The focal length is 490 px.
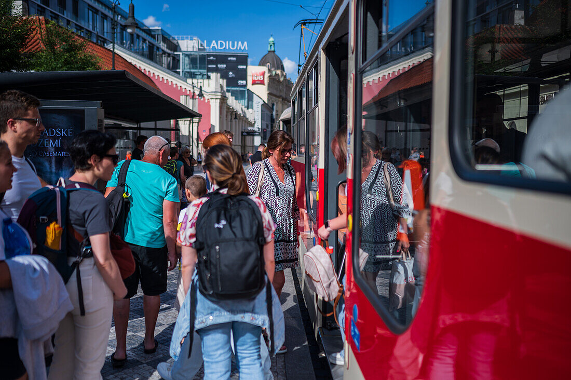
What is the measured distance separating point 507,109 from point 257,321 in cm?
217

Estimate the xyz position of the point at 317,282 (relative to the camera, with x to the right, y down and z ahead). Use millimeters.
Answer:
(213, 617, 3248)

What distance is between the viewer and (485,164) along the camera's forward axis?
155cm

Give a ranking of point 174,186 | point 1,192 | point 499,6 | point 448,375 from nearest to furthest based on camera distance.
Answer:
1. point 448,375
2. point 1,192
3. point 499,6
4. point 174,186

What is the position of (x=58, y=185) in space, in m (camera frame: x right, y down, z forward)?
(-1.21, -0.03, 2.61)

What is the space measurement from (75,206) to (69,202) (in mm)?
39

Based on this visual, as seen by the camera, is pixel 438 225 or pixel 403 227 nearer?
pixel 438 225

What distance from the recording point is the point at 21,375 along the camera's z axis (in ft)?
7.07

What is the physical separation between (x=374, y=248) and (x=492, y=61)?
1.67m

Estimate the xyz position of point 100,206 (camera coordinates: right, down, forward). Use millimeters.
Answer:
(-961, 85, 2541)

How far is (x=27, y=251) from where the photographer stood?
86.0 inches

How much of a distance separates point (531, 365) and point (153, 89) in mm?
6474

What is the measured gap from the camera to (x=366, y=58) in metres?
2.41

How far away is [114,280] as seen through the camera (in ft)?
8.85

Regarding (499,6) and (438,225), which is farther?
(499,6)

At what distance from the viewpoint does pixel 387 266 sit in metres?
2.33

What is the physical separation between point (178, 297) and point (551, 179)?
10.6 ft

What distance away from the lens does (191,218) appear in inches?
99.7

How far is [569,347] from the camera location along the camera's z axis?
35.0 inches

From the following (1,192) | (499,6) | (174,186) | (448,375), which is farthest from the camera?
(174,186)

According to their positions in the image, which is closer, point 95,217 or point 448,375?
point 448,375

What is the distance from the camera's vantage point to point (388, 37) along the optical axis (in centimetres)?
210

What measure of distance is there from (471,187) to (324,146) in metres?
3.04
